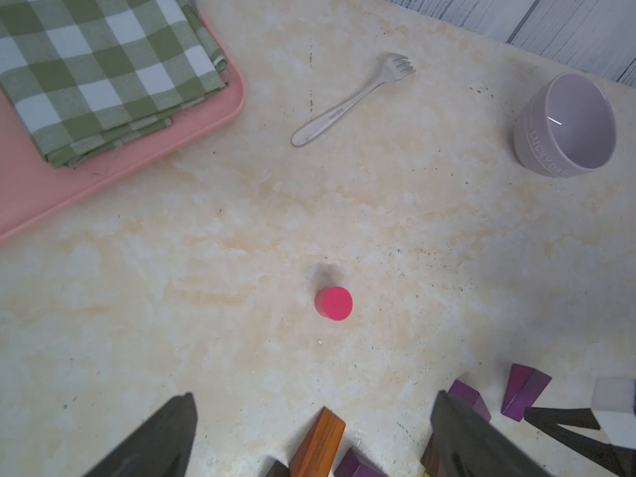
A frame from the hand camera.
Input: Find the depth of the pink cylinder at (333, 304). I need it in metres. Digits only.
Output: 0.246
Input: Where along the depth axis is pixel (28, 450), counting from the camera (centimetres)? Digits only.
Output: 19.0
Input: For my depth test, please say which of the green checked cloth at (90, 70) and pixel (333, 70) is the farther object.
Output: pixel (333, 70)
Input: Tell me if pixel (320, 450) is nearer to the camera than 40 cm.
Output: yes
